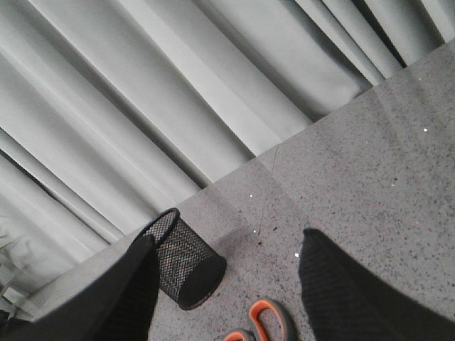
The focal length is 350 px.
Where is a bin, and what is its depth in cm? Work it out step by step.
Pixel: (186, 269)
Edge pixels: (146, 226), (212, 294)
Span in pixels = √((212 − 146)² + (294 − 226)²) = 95 px
Actual span ≈ 11.6 cm
Distance = focal length × actual span / span in pixels = 350 × 11.6 / 95 = 42.7 cm
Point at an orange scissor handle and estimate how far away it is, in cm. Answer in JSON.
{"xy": [266, 320], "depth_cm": 32.8}
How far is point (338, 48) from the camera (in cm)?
57.2
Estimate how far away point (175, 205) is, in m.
0.794
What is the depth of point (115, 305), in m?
0.075
